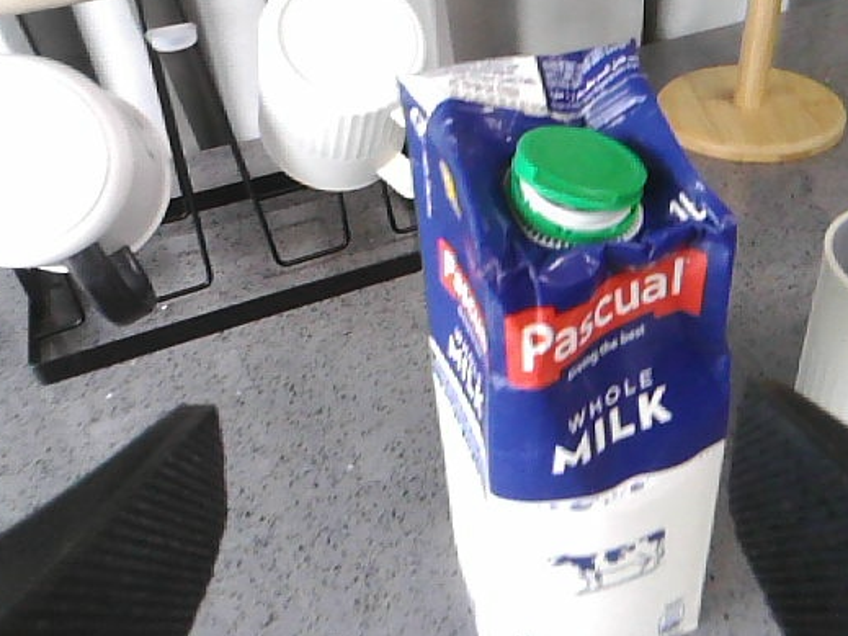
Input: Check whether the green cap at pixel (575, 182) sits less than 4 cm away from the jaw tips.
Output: No.
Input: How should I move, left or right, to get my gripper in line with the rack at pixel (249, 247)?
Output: Left.
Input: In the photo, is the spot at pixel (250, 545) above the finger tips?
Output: No.
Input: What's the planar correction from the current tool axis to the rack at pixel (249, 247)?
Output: 14.5 cm to the left, 10.2 cm down.
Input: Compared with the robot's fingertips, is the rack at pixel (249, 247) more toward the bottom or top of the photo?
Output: Top.
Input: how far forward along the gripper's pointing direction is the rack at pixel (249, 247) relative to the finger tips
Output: 36.2 cm.
